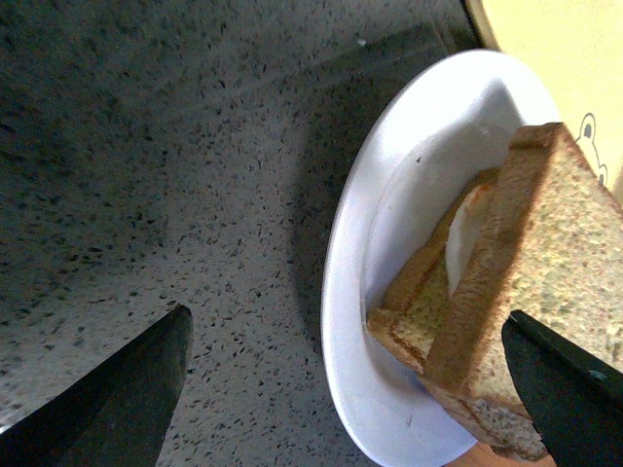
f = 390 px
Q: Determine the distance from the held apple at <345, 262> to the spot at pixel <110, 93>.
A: I can't find the held apple in this picture.
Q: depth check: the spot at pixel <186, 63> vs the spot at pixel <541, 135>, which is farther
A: My answer is the spot at pixel <541, 135>.
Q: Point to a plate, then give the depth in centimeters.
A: <342, 292>, 14.1 cm
